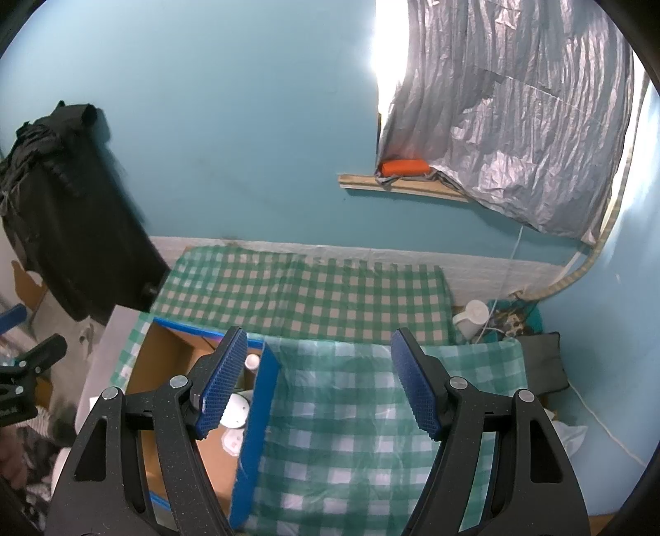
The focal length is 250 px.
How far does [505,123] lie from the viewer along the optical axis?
499 millimetres

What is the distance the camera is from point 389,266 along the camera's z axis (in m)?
0.958

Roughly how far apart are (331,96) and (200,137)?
16.98 inches

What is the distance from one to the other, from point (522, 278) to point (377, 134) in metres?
0.951

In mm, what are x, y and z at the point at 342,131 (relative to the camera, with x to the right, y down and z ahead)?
(63, -365, 617)

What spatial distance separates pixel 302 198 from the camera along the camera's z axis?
82.4 cm

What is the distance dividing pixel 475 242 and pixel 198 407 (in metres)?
0.988

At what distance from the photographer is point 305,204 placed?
2.763 feet

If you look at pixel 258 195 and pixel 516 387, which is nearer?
pixel 516 387

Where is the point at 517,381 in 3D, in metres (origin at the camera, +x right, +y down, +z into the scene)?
(0.384, 0.222, 0.344)

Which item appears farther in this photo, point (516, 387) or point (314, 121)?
point (314, 121)

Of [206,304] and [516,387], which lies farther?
[206,304]

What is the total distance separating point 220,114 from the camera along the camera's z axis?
606mm

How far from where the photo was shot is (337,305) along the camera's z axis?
887 millimetres

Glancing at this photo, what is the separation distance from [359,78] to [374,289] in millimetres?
696

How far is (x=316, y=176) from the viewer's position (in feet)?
2.448

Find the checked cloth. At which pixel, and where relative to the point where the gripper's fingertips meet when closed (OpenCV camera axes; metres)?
(351, 433), offset (0.050, 0.233, 0.217)

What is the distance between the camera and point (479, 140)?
0.572 metres
